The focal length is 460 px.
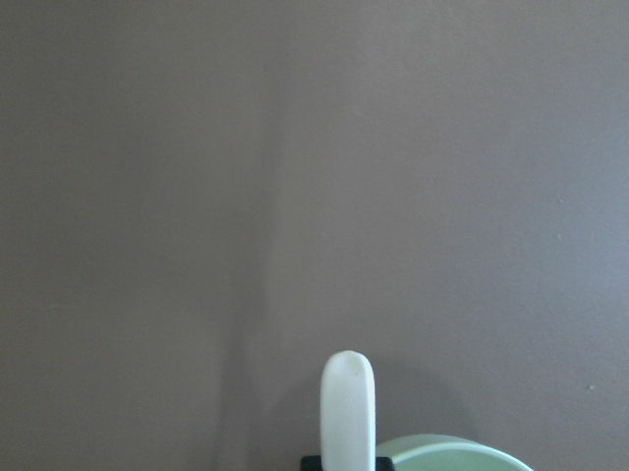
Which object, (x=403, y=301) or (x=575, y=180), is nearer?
(x=403, y=301)

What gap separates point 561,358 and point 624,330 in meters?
0.048

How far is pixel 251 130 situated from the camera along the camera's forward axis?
9.80 inches

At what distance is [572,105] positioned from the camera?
282 mm

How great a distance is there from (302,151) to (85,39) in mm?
126

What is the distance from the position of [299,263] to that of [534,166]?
6.10 inches

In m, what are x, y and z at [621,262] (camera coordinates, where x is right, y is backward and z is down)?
(0.193, -0.286, 0.016)

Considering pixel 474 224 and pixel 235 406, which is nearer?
pixel 235 406

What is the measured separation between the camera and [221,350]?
243 mm

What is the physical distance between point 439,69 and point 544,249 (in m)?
0.126

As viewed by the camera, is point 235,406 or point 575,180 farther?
point 575,180

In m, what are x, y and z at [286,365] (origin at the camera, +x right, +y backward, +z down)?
(-0.015, -0.249, 0.070)

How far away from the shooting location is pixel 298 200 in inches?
9.92

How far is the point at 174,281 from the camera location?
24.1cm

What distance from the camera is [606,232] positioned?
285mm

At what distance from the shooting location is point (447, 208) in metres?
0.266

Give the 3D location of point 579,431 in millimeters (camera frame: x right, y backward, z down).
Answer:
(162, -278, 119)

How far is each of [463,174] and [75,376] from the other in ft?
0.785

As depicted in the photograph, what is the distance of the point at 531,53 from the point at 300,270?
0.633ft

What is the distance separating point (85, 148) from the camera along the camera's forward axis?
23.6cm

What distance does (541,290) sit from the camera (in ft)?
0.906
